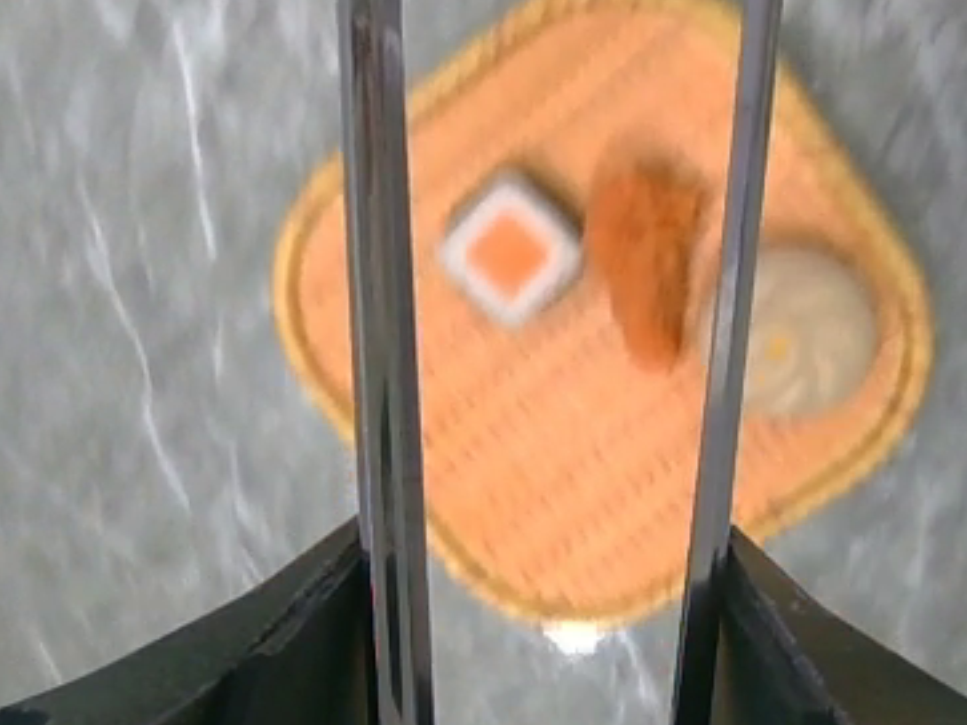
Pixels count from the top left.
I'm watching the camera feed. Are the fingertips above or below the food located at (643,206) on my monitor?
below
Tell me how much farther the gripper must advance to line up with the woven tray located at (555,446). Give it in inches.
6.2
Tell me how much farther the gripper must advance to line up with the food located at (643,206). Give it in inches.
7.3
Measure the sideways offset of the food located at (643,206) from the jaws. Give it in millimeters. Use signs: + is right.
+20
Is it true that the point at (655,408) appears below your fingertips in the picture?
no
